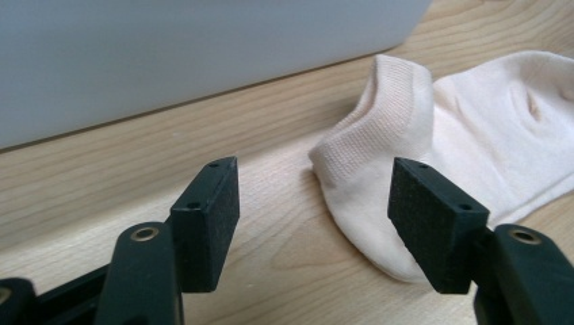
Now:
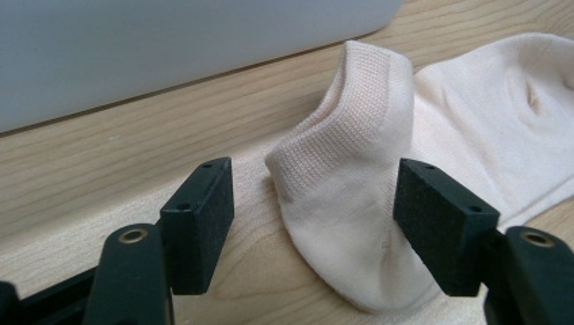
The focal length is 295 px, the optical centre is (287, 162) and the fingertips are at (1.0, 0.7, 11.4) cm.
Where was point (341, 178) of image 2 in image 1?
[375, 168]
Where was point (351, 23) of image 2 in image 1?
[373, 40]
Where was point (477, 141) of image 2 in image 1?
[487, 142]
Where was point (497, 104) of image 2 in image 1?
[502, 112]
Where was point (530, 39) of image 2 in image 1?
[529, 56]
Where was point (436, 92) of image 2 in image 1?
[450, 100]
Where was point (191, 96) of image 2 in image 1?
[239, 100]
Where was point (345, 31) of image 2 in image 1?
[368, 47]
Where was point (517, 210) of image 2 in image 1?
[524, 201]
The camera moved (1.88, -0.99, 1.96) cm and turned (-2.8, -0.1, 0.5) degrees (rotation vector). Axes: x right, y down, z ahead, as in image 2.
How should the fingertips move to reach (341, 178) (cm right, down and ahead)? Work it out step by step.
In image 1: (375, 168)
Lens distortion: small
Corrected for the turn = (375, 168) rotated by (2.8, 0.1, -0.5) degrees = (376, 153)
Shift in x = 376 - 341 = 35 px
Pixels from centre = 376 - 287 = 89 px
Depth = (focal length * move right - pixels from centre * move ahead) / shift = (295 * 1.88 - 89 * 1.96) / 35 = (554.6 - 174.44) / 35 = 380.16 / 35 = 10.9 cm
Right of the camera = (x - centre x) * depth / focal length = (341 - 287) * 10.9 / 295 = 2.0 cm
Down from the camera = (y - centre y) * depth / focal length = (178 - 162) * 10.9 / 295 = 0.6 cm
Offset = (right, down, depth) - fingertips = (2.0, 0.6, 10.9) - (1.0, 0.7, 11.4) = (1.0, -0.1, -0.5) cm
Between the fingers? yes
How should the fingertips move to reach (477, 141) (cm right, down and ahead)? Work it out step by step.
In image 1: (487, 142)
Lens distortion: small
Corrected for the turn = (487, 142) rotated by (2.8, 0.1, -0.5) degrees = (488, 126)
Shift in y = 126 - 141 = -15 px
Pixels from centre = 126 - 162 = -36 px
Depth = (focal length * move down - pixels from centre * move ahead) / shift = (295 * (-0.99) - (-36) * 1.96) / (-15) = (-292.05 - (-70.56)) / (-15) = -221.49 / (-15) = 14.8 cm
Right of the camera = (x - centre x) * depth / focal length = (477 - 287) * 14.8 / 295 = 9.5 cm
Down from the camera = (y - centre y) * depth / focal length = (141 - 162) * 14.8 / 295 = -1.1 cm
Offset = (right, down, depth) - fingertips = (9.5, -1.1, 14.8) - (1.0, 0.7, 11.4) = (8.5, -1.8, 3.4) cm
Between the fingers? no
